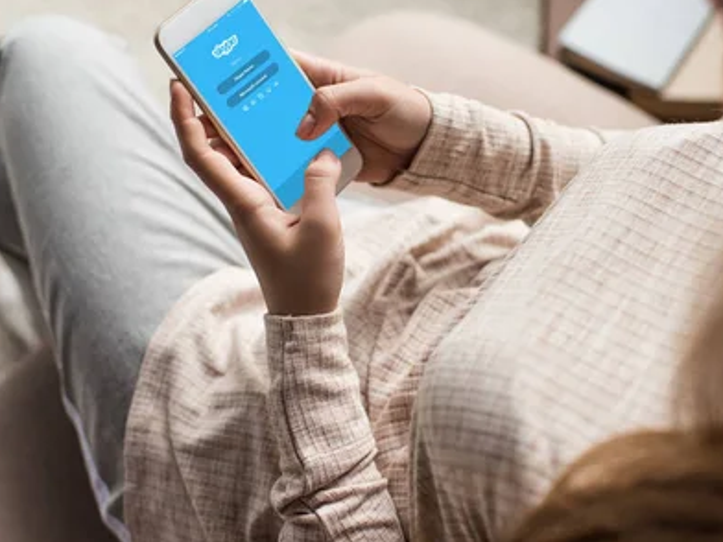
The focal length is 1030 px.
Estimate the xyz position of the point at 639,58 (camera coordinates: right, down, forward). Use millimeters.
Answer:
(347, -266, 1264)

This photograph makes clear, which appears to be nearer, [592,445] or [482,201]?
[592,445]

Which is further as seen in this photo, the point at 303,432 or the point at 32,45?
the point at 32,45

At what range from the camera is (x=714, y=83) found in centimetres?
126

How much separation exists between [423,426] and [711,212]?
0.76 ft

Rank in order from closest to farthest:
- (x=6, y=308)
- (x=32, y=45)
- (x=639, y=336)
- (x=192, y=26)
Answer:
(x=639, y=336)
(x=192, y=26)
(x=32, y=45)
(x=6, y=308)

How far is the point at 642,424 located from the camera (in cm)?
55

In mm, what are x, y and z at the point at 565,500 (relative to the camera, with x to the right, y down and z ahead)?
(95, 107, 476)

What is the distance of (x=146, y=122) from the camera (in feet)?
2.95

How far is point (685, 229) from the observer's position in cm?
63

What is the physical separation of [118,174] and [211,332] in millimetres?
164

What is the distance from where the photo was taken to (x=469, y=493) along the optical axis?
0.56 m

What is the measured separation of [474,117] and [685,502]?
0.42 meters

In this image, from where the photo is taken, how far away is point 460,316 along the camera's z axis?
68 centimetres

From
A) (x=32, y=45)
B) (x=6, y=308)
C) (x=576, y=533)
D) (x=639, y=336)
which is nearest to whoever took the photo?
(x=576, y=533)

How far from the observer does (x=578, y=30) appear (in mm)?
1291

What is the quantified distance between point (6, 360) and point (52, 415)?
39cm

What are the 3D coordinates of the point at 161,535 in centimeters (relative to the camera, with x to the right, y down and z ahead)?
(-15, 20, 77)

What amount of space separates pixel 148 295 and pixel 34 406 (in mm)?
182

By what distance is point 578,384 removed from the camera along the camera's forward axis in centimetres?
56

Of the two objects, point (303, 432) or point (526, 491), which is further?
point (303, 432)

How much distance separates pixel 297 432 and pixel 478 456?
16cm

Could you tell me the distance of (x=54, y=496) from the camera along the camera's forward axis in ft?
2.83
